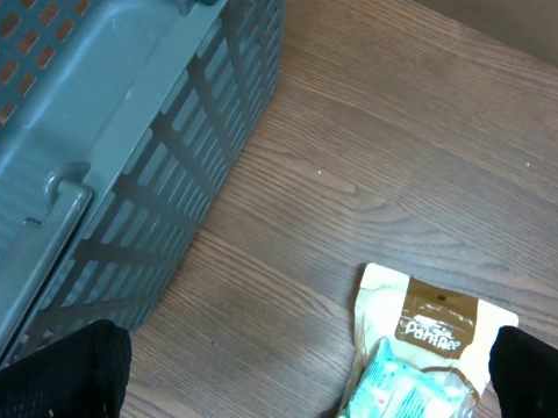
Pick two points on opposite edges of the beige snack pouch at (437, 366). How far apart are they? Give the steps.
True size: about 12.8 cm
Opposite edges: (355, 339), (486, 383)
Size in pixels = sqrt((486 - 355)^2 + (383 - 339)^2) = 138 px
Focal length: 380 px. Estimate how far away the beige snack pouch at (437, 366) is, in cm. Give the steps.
Depth = focal length * true size / size in pixels = 380 * 12.8 / 138 = 35.2 cm
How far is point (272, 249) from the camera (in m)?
0.408
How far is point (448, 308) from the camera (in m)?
0.362
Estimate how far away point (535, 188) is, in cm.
42.4
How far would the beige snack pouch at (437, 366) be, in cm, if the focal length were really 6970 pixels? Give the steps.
Depth = focal length * true size / size in pixels = 6970 * 12.8 / 138 = 646.5 cm
